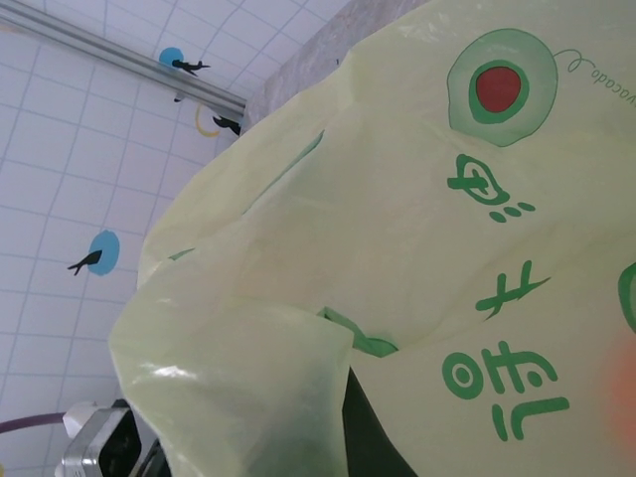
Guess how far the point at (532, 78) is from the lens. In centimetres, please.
19.5 cm
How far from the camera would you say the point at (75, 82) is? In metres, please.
0.709 m
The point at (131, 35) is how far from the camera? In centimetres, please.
69.9 cm
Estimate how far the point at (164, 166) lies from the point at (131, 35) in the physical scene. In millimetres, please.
241 mm
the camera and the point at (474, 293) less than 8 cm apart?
no
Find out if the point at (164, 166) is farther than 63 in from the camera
no
